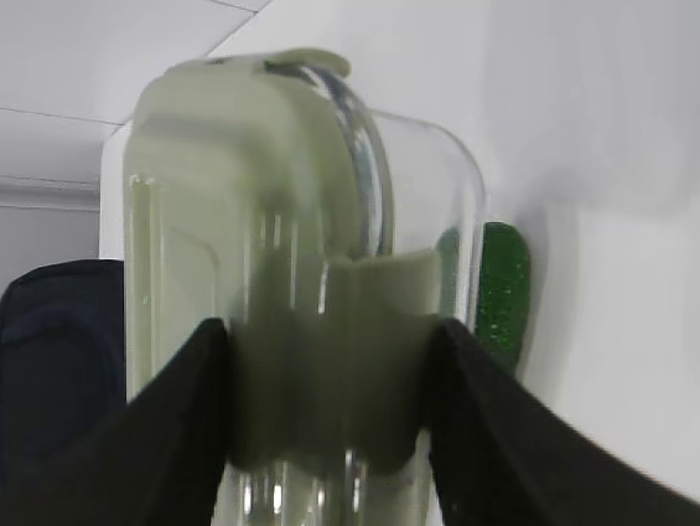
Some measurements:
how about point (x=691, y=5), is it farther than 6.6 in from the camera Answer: Yes
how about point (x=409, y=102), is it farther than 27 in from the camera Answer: No
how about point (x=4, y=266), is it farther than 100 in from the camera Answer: No
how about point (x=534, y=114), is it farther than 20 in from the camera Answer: No
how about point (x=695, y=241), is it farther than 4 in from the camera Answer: Yes
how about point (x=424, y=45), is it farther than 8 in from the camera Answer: Yes
